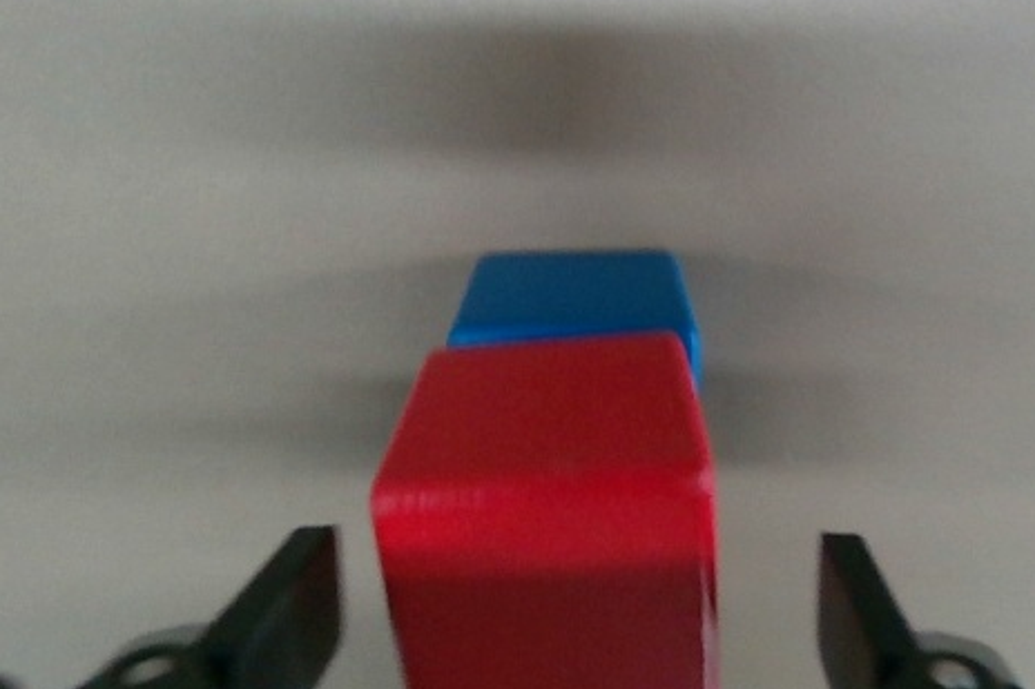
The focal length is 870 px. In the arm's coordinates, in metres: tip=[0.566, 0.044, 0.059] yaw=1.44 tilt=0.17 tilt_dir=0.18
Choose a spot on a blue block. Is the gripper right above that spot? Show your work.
Blue block: pixel (576, 297)
Where the gripper would land: (586, 556)
Gap right in the picture ~ -0.001 m
Gap up in the picture ~ 0.040 m
Picture right, in the arm's axes = (cos(yaw), sin(yaw)) = (cos(1.44), sin(1.44)) = (0.130, 0.991)
Picture up, in the arm's axes = (-sin(yaw), cos(yaw)) = (-0.991, 0.130)
Move = gap right * picture right + gap up * picture up = -0.001 * (0.130, 0.991) + 0.040 * (-0.991, 0.130) = (-0.040, 0.004) m
Goal = tip + move = (0.566, 0.044) + (-0.040, 0.004) = (0.526, 0.048) m
Length of the move = sqrt((-0.040)**2 + 0.004**2) = 0.040 m
Lined up (within 0.02 m)? 0.040 >= 0.02, so no
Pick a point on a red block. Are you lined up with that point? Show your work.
Red block: pixel (552, 560)
Where the gripper would land: (586, 556)
Gap right in the picture ~ -0.004 m
Gap up in the picture ~ 0.024 m
Picture right, in the arm's axes = (cos(yaw), sin(yaw)) = (cos(1.44), sin(1.44)) = (0.130, 0.991)
Picture up, in the arm's axes = (-sin(yaw), cos(yaw)) = (-0.991, 0.130)
Move = gap right * picture right + gap up * picture up = -0.004 * (0.130, 0.991) + 0.024 * (-0.991, 0.130) = (-0.024, -0.001) m
Goal = tip + move = (0.566, 0.044) + (-0.024, -0.001) = (0.542, 0.043) m
Length of the move = sqrt((-0.024)**2 + (-0.001)**2) = 0.024 m
Lined up (within 0.02 m)? 0.024 >= 0.02, so no
